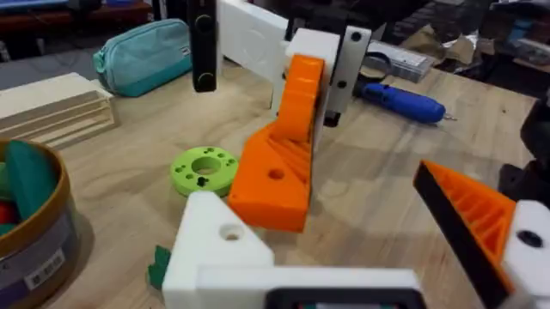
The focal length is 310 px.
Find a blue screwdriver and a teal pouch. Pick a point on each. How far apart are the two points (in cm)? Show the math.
Blue screwdriver: at (404, 99), depth ≈ 59.2 cm
Teal pouch: at (142, 53), depth ≈ 56.4 cm
Offset across the image ≈ 49.0 cm
Depth offset = 59.2 - 56.4 = 2.8 cm
Total distance = √(offset across the image² + depth offset²) = √(49.0² + 2.8²) = 49.1 cm
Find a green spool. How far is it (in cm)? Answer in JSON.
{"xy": [204, 168], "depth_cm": 42.6}
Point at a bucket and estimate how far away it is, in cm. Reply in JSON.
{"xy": [34, 250], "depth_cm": 23.0}
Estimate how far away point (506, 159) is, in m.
0.531
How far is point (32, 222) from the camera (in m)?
0.220
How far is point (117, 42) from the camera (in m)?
0.535
